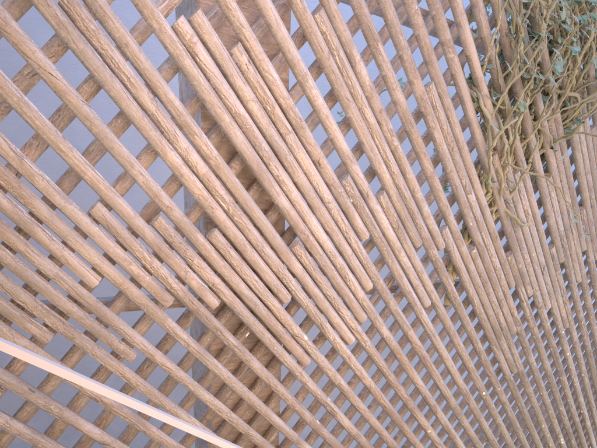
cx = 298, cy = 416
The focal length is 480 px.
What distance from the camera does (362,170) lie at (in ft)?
9.78

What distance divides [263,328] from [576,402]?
232 centimetres

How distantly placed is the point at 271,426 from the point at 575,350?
1.84 metres

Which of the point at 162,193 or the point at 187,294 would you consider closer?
the point at 162,193

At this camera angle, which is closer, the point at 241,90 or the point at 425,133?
the point at 241,90

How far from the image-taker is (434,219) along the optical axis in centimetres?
166

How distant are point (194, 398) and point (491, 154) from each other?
1.25 metres

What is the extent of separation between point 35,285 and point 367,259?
35.8 inches

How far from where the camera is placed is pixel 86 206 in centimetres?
233

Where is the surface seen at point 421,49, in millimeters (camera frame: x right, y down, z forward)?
(345, -1028, 1344)

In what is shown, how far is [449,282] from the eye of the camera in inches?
67.5

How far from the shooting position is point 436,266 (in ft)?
5.46

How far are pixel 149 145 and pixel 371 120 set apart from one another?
0.61m

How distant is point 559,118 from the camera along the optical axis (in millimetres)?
1769

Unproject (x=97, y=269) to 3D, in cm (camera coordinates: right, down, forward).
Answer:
(-44, -32, 104)

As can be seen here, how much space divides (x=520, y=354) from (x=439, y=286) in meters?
0.75

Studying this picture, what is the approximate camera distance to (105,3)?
0.89 metres

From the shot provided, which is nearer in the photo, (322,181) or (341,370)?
(322,181)

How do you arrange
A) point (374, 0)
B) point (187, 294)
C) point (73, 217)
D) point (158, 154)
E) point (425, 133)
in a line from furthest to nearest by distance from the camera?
point (425, 133) > point (374, 0) > point (187, 294) > point (158, 154) > point (73, 217)

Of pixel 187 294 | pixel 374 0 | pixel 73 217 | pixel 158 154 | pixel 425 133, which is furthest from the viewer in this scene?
pixel 425 133

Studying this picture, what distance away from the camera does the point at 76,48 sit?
89 cm

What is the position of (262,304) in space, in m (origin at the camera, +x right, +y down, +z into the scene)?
(-0.10, -0.31, 1.31)

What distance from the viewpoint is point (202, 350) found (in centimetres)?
124
